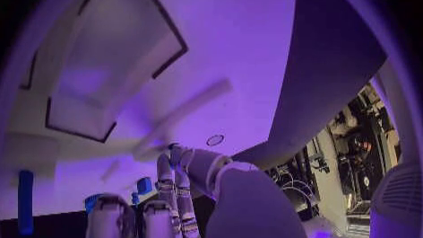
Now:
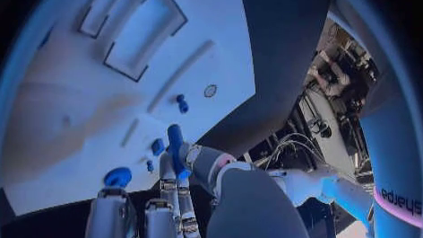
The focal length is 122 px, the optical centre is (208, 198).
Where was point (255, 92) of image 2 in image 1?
[267, 139]
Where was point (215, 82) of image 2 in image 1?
[223, 131]
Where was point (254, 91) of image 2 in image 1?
[267, 138]
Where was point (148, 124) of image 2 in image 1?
[133, 164]
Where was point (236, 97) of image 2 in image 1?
[244, 142]
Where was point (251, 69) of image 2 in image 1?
[270, 119]
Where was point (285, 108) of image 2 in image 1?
[293, 151]
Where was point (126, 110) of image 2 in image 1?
[104, 153]
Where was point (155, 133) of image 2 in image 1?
[142, 171]
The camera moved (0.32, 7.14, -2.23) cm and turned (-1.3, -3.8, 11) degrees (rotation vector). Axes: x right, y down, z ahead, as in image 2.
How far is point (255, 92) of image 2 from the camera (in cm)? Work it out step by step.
In image 1: (267, 139)
Lens distortion: too large to triangulate
Depth ~ 22.1 cm
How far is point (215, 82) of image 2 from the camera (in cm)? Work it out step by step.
In image 1: (223, 131)
Lens distortion: too large to triangulate
Depth ~ 15.4 cm
